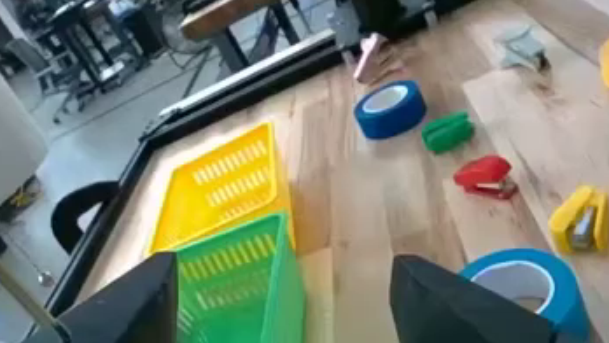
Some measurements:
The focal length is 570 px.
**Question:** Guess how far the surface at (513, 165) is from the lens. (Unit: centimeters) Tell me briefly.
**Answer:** Relative to the camera, the surface at (513, 165) sits at a depth of 41.1 cm.

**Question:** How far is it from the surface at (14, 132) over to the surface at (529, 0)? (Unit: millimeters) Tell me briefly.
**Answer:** The surface at (14, 132) and the surface at (529, 0) are 554 mm apart.

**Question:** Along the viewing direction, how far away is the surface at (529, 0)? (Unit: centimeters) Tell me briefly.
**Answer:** In this image, the depth of the surface at (529, 0) is roughly 64.8 cm.

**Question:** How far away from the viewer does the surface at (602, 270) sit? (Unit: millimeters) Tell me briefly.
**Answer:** The surface at (602, 270) sits 305 mm from the camera.

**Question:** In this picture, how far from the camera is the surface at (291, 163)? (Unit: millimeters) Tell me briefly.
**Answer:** The range from the camera to the surface at (291, 163) is 578 mm.

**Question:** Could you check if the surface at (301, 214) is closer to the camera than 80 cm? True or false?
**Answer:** True

